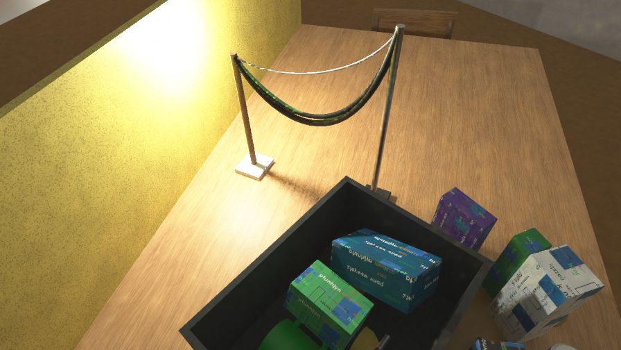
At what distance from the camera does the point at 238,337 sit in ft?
2.150

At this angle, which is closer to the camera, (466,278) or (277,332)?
(277,332)

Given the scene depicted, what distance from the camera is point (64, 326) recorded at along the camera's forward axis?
2.060 ft

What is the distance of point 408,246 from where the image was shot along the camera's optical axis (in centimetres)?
63.0

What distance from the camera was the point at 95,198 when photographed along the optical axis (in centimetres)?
64.2

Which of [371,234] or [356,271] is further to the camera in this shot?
[371,234]

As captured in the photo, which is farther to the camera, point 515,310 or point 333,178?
point 333,178

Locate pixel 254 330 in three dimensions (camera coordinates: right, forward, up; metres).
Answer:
(-0.107, 0.670, -0.295)

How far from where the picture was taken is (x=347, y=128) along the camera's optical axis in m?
1.082

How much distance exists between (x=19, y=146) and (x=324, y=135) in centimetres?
73.1

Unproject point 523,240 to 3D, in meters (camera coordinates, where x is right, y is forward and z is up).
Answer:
(0.356, 0.591, -0.110)

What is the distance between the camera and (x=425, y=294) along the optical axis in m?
0.577

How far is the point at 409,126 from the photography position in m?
1.083

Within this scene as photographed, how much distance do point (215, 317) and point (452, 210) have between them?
45.1cm

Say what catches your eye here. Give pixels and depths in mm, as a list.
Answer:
- box (327, 305): 539 mm
- mug (289, 338): 580 mm

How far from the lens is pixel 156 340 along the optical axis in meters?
0.667

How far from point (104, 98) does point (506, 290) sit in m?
0.780

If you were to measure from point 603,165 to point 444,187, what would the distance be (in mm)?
1969
